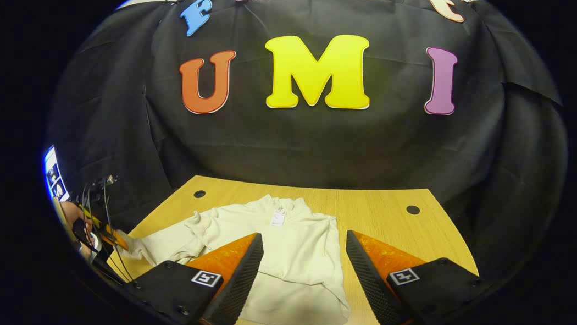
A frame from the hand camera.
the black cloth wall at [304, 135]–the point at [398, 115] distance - 35.1 centimeters.
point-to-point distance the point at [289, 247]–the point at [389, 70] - 69.2 centimeters.
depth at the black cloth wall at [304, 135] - 62.6 centimeters.
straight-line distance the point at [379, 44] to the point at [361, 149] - 45.1 centimeters.
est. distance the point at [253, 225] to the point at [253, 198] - 16.9 centimeters.
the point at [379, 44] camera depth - 41.1 centimeters.
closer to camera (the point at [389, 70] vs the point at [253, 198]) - The point at [389, 70].
